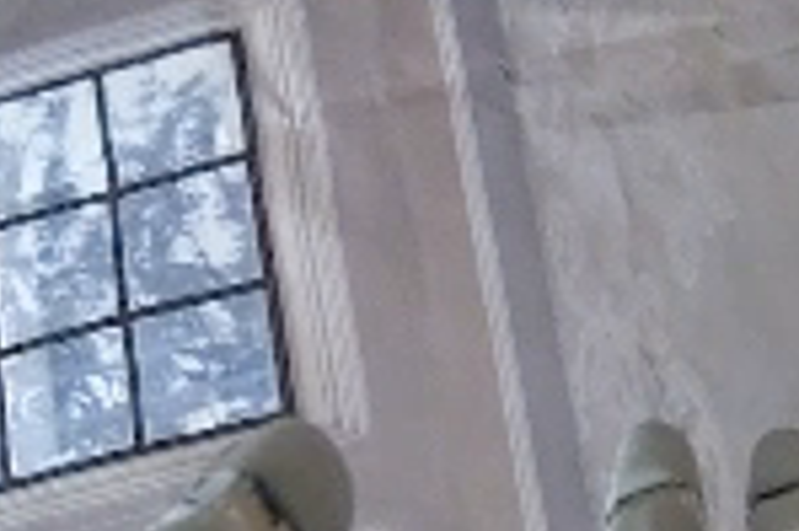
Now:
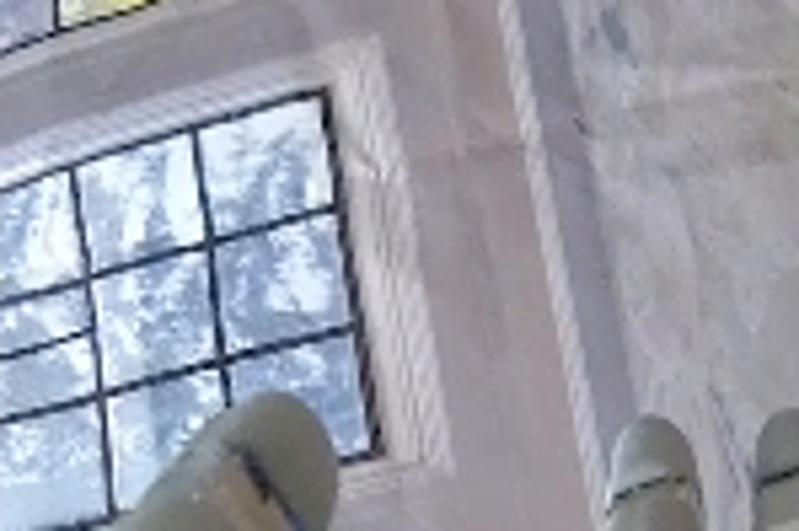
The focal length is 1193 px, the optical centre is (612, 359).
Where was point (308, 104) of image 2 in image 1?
[219, 47]
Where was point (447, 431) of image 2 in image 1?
[363, 390]
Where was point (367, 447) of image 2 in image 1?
[278, 408]
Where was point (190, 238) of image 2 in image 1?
[92, 189]
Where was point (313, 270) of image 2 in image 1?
[222, 222]
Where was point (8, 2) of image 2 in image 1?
out of view
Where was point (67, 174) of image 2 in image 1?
out of view
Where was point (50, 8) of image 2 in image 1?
out of view
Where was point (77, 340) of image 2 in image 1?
out of view
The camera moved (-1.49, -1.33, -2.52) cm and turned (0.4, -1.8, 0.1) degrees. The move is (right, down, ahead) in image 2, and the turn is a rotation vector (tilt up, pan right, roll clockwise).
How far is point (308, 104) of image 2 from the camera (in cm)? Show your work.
Match in image 1: (219, 47)
Lens distortion: small, but non-square pixels can throw off triangulation
Depth ≈ 57.4 cm
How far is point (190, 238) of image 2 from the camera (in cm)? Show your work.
Match in image 1: (92, 189)
Lens distortion: small, but non-square pixels can throw off triangulation
Depth ≈ 57.4 cm
